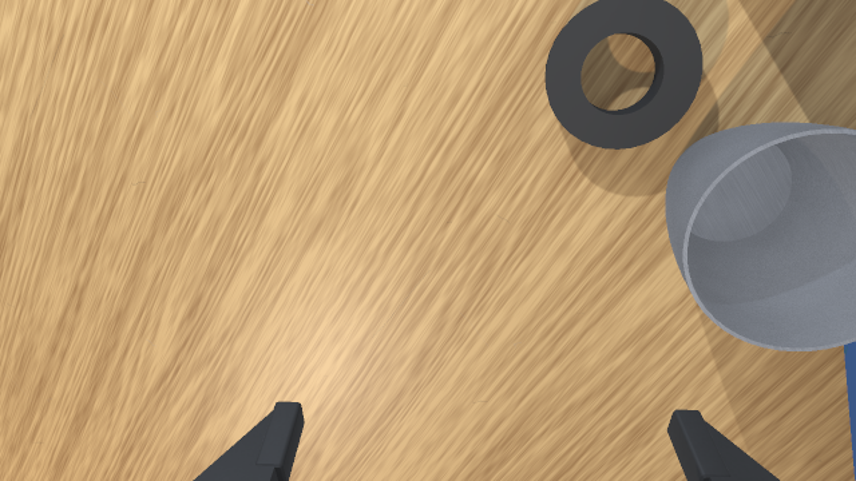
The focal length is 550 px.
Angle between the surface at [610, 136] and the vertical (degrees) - 90°
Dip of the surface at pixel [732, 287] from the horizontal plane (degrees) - 82°
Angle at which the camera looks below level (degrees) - 68°
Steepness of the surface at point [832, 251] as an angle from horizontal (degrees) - 82°
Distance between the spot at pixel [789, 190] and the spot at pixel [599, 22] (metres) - 0.11 metres
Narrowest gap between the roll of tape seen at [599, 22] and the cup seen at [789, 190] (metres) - 0.01 metres
